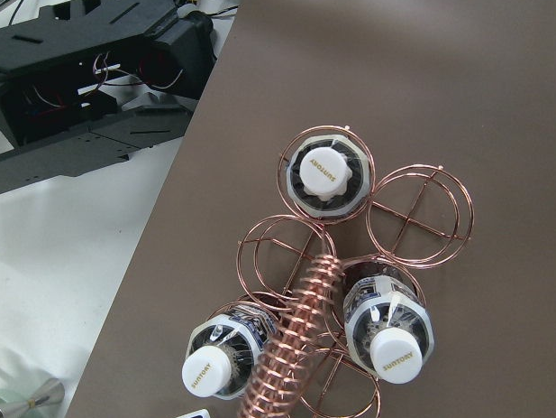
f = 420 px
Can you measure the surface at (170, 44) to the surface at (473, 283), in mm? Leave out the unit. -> 420
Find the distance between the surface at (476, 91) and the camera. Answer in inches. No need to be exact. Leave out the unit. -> 18
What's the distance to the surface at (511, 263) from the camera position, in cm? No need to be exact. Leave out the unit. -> 43
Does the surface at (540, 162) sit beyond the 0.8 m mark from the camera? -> No
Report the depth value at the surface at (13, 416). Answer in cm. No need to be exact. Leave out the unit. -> 55
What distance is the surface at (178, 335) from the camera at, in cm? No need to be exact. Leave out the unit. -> 50
